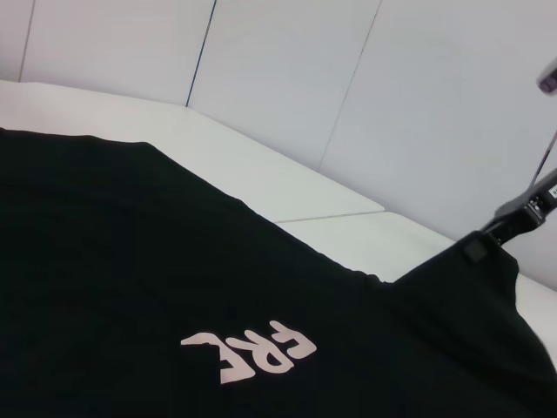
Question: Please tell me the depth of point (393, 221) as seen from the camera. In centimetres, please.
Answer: It's about 89.0 centimetres away.

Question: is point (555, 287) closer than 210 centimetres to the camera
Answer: yes

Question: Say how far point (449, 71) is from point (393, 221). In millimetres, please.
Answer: Close to 266 millimetres.

